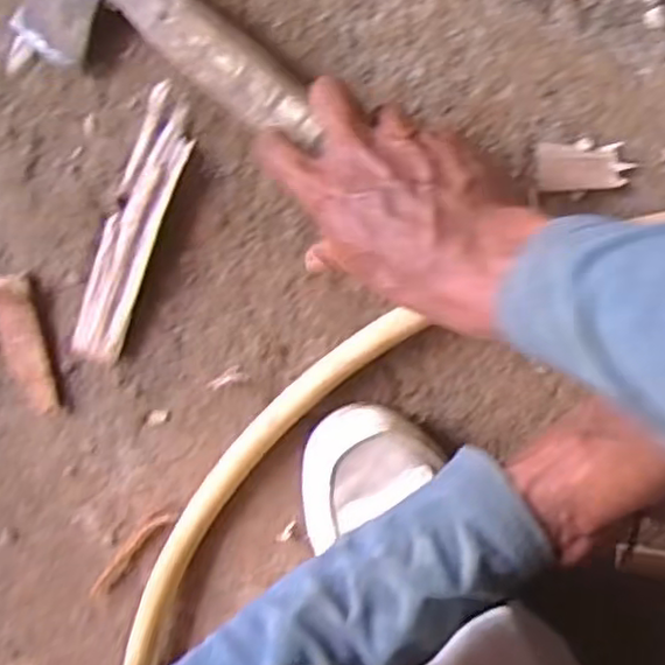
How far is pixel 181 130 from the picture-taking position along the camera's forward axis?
463 mm

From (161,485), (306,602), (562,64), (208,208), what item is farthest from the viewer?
(161,485)

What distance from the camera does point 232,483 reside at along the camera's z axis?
19.81 inches

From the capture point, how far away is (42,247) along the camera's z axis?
0.495 meters

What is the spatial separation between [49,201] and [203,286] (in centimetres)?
11.1

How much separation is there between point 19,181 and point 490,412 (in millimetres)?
333

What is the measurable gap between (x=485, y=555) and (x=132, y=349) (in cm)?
26.7

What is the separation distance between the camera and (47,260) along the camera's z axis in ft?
1.637

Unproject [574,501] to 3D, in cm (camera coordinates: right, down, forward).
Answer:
(10.9, 7.6, 35.0)

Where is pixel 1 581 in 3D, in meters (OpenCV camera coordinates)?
(-0.241, 0.181, 0.589)

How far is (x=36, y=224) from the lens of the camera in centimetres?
49.3

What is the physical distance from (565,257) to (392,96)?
211 millimetres

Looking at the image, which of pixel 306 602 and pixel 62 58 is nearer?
pixel 306 602

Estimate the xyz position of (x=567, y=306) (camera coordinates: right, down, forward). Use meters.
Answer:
(0.084, -0.009, 0.271)

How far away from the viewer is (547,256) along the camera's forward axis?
0.285m

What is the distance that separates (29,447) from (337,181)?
0.315m

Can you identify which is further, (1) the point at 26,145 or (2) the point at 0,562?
(2) the point at 0,562

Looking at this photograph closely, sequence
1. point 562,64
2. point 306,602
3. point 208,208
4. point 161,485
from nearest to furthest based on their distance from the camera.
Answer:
point 306,602
point 562,64
point 208,208
point 161,485

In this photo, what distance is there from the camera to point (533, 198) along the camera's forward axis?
451 millimetres

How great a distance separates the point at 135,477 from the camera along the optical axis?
53.7cm

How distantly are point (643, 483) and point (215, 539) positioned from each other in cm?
29.4

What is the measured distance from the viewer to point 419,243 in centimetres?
34.0

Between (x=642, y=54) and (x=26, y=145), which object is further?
(x=26, y=145)
